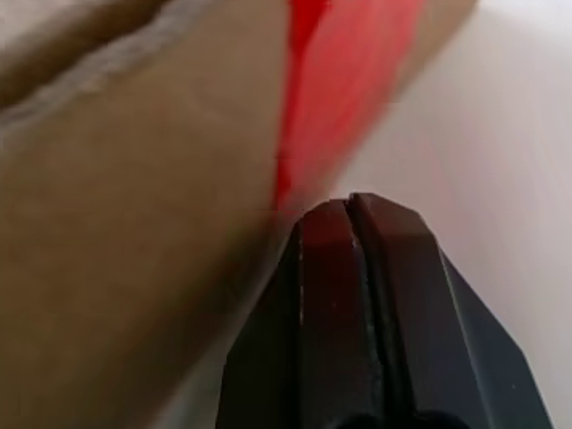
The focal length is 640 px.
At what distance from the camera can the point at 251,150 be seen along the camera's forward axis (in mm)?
74

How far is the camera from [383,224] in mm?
73

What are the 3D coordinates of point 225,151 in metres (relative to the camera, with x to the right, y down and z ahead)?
(-0.007, -0.007, 0.070)

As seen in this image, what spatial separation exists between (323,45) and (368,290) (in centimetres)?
2.9

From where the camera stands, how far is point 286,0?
0.06 m

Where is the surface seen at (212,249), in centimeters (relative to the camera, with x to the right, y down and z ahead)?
(-0.8, 0.4, 7.5)

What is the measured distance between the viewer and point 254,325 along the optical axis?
2.64 inches

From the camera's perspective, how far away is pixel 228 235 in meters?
0.08

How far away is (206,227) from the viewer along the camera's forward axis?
0.07 meters

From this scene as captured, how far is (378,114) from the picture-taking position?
115 millimetres

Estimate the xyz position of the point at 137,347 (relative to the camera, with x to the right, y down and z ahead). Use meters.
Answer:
(-0.016, 0.014, 0.070)

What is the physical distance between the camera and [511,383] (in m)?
0.06

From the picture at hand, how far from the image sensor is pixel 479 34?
137 mm
